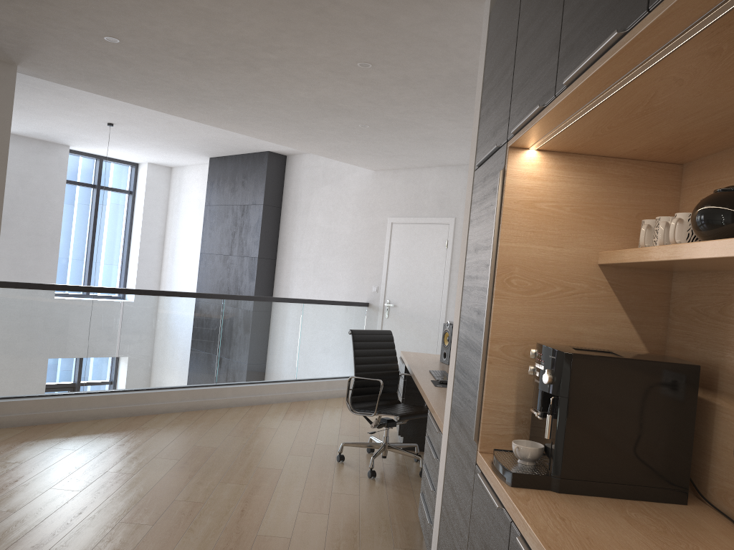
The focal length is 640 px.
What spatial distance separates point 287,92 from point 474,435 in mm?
3313

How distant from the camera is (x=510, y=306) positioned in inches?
83.5

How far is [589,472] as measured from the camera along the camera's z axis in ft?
5.78

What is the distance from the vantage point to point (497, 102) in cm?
238

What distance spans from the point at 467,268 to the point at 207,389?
13.2ft

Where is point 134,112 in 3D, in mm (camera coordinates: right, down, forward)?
(-2622, -1838, 7165)

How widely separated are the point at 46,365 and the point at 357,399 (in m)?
2.51

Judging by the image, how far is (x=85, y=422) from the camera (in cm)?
517

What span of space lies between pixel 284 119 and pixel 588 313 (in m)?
4.02

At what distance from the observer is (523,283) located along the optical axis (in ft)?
6.96

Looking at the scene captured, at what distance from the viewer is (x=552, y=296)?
212 cm

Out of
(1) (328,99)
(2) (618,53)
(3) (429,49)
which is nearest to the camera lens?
(2) (618,53)

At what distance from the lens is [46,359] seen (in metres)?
5.06

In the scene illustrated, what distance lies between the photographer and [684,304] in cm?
203

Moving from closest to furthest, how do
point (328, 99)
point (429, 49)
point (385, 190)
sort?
point (429, 49), point (328, 99), point (385, 190)

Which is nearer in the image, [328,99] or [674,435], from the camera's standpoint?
[674,435]

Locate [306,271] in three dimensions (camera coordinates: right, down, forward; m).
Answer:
(-0.81, -0.04, 8.48)

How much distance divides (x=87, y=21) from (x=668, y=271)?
10.9 feet

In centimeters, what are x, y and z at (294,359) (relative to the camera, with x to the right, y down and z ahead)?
(-79, 92, 689)

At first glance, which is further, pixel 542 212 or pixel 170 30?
pixel 170 30

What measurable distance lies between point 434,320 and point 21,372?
3962 mm

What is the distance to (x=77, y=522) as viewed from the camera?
10.7ft

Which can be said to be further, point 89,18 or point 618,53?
point 89,18
